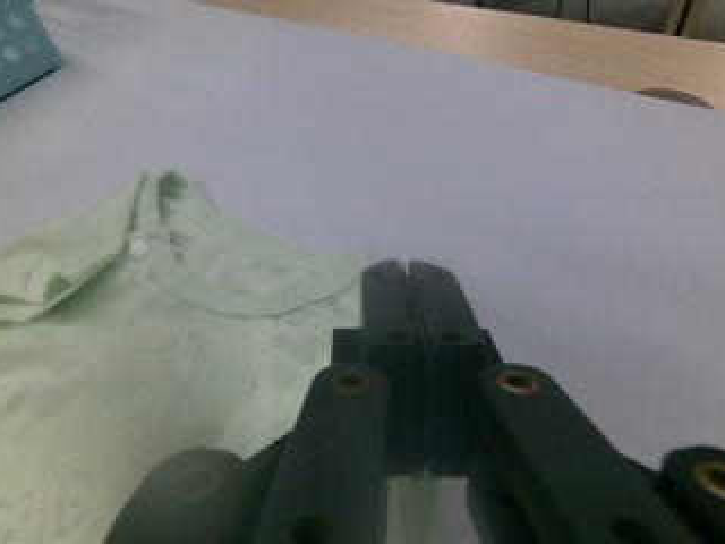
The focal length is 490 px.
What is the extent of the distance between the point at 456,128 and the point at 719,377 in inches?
6.14

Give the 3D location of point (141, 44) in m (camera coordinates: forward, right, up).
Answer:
(0.367, -0.166, 0.171)

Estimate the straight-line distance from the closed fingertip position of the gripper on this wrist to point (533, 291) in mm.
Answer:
88

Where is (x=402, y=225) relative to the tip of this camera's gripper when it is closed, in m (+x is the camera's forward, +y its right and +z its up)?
(0.099, 0.009, 0.026)

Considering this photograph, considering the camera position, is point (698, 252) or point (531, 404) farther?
point (698, 252)

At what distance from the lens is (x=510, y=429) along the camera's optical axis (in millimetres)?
61

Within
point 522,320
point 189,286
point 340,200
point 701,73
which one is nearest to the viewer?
point 522,320

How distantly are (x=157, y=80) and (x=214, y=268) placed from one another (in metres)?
0.189

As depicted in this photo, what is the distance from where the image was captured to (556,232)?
0.645 ft

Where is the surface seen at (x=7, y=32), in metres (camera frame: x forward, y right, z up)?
(0.327, -0.238, 0.161)

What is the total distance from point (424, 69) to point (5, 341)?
0.249 metres

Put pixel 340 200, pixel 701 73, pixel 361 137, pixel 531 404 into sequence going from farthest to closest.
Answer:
pixel 701 73 > pixel 361 137 > pixel 340 200 > pixel 531 404

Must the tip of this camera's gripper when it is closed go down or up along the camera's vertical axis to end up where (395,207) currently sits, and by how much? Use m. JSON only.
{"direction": "up", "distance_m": 0.035}

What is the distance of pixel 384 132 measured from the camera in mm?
254

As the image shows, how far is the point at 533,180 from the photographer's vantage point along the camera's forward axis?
0.710 ft

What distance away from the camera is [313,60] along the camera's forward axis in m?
0.313

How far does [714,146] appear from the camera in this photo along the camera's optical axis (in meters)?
0.214

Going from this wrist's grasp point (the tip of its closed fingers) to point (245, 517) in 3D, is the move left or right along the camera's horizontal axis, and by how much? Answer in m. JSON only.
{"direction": "left", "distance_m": 0.020}

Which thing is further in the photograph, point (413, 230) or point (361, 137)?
point (361, 137)

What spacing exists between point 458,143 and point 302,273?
10.3 cm

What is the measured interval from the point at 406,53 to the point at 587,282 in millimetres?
192

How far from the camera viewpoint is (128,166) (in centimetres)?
26.9

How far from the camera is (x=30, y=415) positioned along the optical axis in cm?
17.4

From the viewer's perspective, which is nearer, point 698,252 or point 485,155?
point 698,252

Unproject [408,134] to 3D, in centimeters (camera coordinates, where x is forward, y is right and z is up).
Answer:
(25.1, 2.4, 7.0)

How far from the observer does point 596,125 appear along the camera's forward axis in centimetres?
23.3

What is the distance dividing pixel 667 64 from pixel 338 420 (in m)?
0.326
